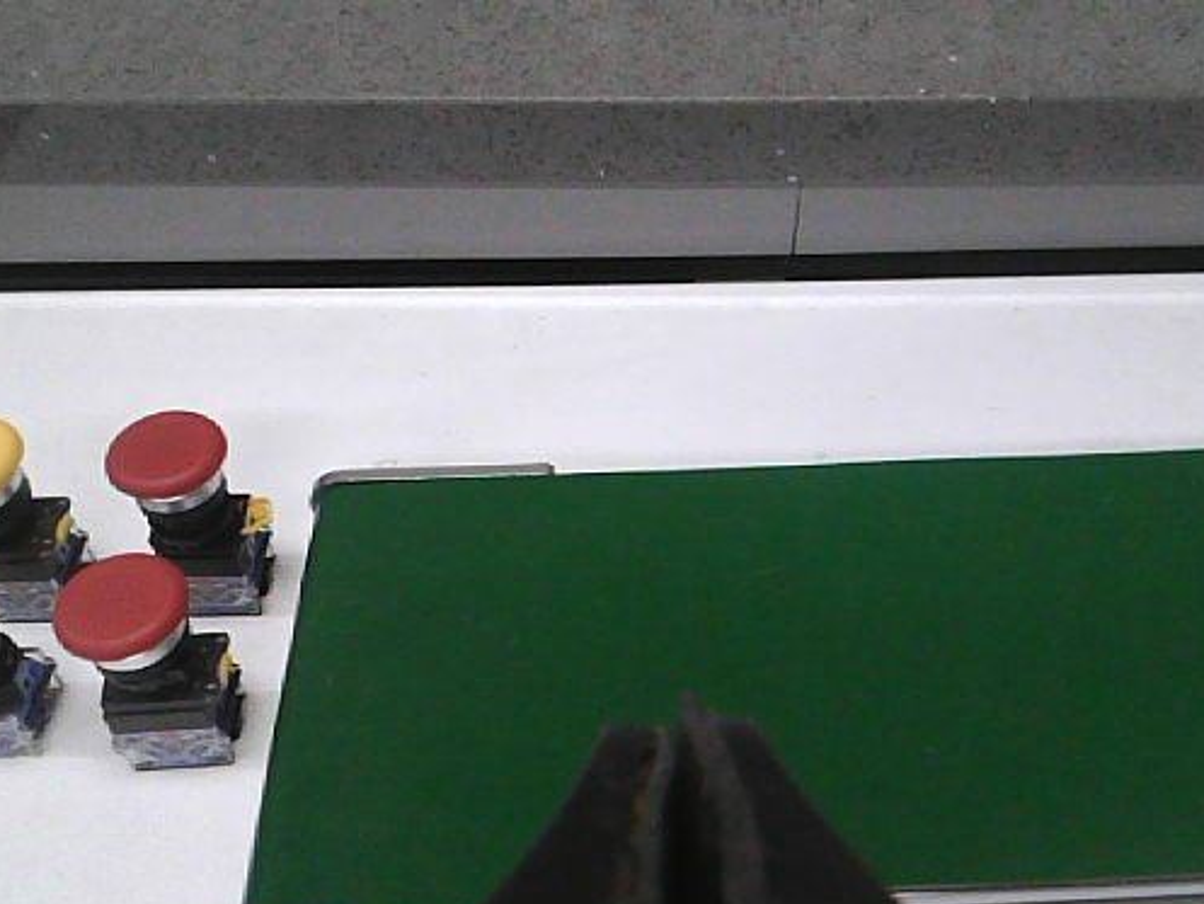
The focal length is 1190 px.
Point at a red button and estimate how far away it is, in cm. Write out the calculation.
Location: (165, 454)
Endpoints: (107, 455), (224, 455)
Size in pixels = 224 - 107 = 117 px
Actual size: about 3.7 cm
Distance from the camera = focal length * actual size / size in pixels = 1190 * 3.7 / 117 = 37.6 cm
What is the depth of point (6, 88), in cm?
49.5
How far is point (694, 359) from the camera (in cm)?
53.7
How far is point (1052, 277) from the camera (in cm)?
57.6
